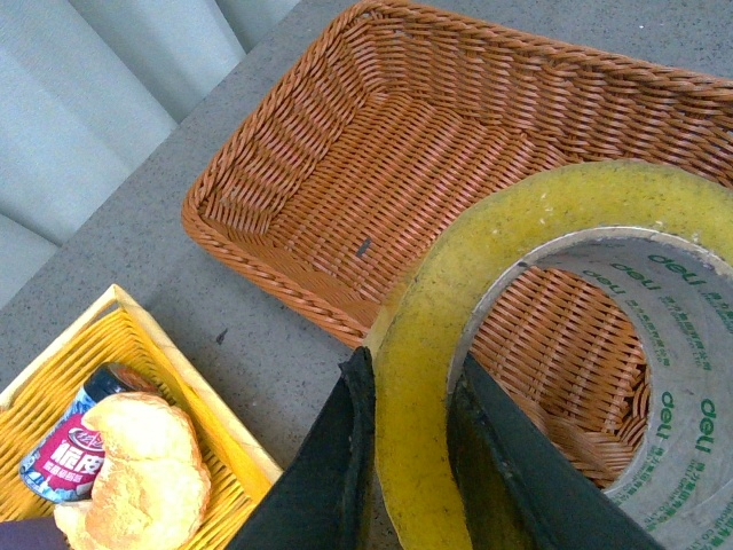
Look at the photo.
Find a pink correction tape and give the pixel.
I don't see a pink correction tape.
Can you tell me which is farther away, the spot at pixel 569,188 or the spot at pixel 281,456?
the spot at pixel 281,456
Give the pixel coordinates of any basket.
344,172
Judging by depth only, is the tape near 418,379 nearer to the viewer than the spot at pixel 531,280?
yes
